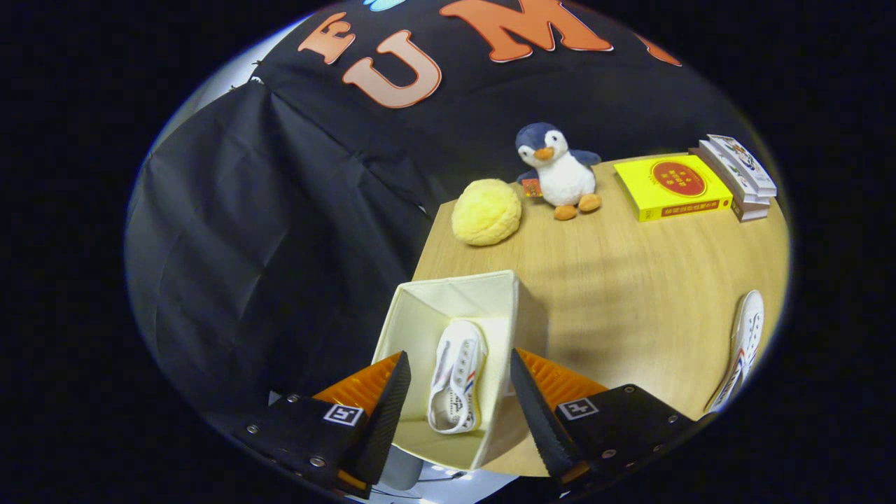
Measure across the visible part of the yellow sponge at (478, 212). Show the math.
Physical size: about 14.1 cm
Opposite edges: (453, 212), (521, 212)
Size in pixels = 521 - 453 = 68 px
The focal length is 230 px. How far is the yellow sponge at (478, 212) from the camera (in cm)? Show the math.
Depth = focal length * physical size / size in pixels = 230 * 14.1 / 68 = 47.7 cm
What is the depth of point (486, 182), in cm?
50.0
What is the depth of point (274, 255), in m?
0.61
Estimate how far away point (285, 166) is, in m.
0.62
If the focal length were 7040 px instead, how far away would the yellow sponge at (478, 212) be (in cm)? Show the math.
Depth = focal length * physical size / size in pixels = 7040 * 14.1 / 68 = 1459.8 cm
